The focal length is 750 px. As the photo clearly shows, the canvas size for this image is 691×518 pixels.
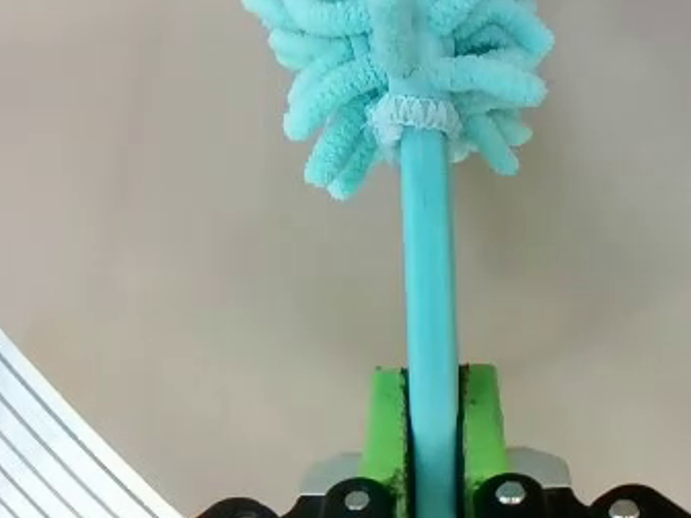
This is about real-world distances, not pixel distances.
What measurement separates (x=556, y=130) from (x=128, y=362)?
233mm

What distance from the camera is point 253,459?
0.36 meters

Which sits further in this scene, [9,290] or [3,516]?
[3,516]

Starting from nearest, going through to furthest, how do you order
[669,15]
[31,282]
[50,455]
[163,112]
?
1. [669,15]
2. [163,112]
3. [31,282]
4. [50,455]

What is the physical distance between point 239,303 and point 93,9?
0.510 ft

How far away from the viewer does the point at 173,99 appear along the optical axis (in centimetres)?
32.8

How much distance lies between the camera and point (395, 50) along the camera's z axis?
0.13 meters

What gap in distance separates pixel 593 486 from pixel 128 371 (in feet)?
0.77

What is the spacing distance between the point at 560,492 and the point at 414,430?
0.03 metres

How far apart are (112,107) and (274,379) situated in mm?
149

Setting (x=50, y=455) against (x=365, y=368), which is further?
(x=50, y=455)

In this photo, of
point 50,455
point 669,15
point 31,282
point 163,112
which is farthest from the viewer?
point 50,455

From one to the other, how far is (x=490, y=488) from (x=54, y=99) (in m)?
0.30

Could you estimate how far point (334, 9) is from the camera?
137mm

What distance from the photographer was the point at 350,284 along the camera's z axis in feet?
1.09

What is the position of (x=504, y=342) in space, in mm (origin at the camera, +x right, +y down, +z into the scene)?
(71, 38, 327)

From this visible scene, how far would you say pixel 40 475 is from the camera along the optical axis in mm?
562

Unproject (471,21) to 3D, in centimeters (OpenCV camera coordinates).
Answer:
(2.4, -4.5, 13.6)

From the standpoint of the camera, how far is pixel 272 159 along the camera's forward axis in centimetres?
32.7

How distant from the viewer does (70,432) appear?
54.6 centimetres

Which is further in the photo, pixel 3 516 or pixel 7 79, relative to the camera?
pixel 3 516

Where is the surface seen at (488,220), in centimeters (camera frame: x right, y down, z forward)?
(6.1, -1.6, 31.6)

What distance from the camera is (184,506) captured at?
0.38 m
